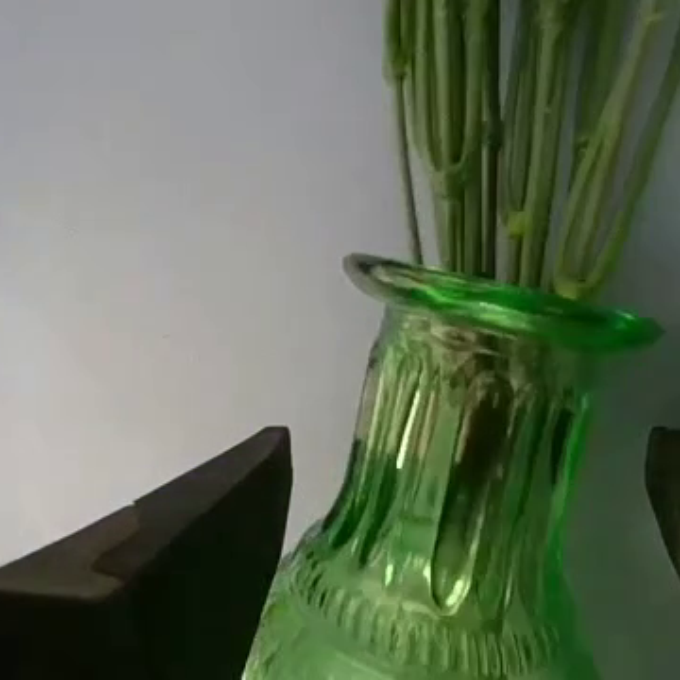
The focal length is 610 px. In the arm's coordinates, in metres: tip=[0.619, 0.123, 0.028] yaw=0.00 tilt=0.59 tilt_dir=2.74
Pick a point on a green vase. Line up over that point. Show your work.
Green vase: at (422, 594)
Where the gripper would land: (473, 452)
Error right in the picture ~ 0.006 m, ignoring height (the point only appears left of the landing spot because of the viewpoint)
Error up in the picture ~ -0.012 m
Picture right, in the arm's axes = (cos(yaw), sin(yaw)) = (cos(0.00), sin(0.00)) = (1.000, 0.000)
Picture up, in the arm's axes = (-sin(yaw), cos(yaw)) = (0.000, 1.000)
Move = error right * picture right + error up * picture up = 0.006 * (1.000, 0.000) + (-0.012) * (0.000, 1.000) = (0.006, -0.012) m
New position = tip + move = (0.619, 0.123) + (0.006, -0.012) = (0.625, 0.111) m
Length of the move = sqrt(0.006**2 + (-0.012)**2) = 0.013 m
Lined up to begin with (within 0.02 m)? 0.013 < 0.02, so yes
